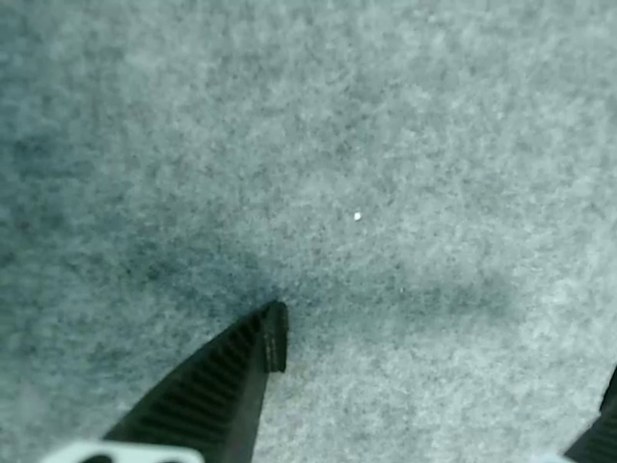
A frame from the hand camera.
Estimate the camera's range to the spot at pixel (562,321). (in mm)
I'd say 128 mm.
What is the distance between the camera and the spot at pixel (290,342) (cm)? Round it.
Around 12 cm.
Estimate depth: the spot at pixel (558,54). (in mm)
Depth: 118 mm.
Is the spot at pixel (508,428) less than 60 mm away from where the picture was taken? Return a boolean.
false
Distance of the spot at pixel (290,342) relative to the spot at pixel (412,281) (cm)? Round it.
I'd say 4 cm.
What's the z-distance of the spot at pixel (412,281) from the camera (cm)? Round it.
Estimated at 12 cm.
